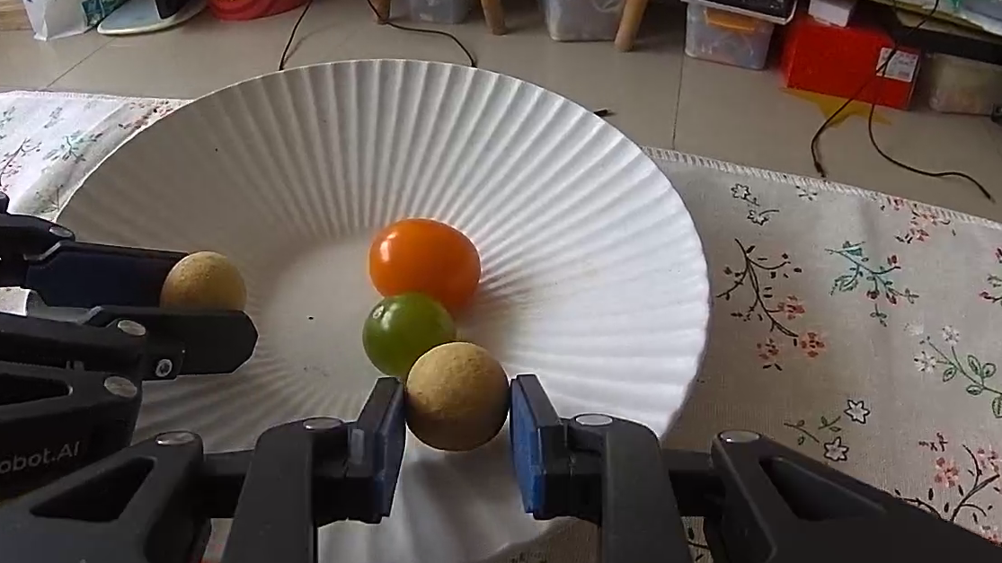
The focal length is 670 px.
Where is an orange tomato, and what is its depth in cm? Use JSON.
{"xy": [428, 258], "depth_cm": 20.6}
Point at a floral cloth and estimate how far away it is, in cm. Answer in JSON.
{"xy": [988, 372], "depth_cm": 18.3}
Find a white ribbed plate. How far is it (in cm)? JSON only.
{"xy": [279, 173], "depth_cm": 24.8}
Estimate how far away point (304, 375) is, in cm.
20.0
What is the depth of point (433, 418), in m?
0.136
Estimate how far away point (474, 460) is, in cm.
15.4
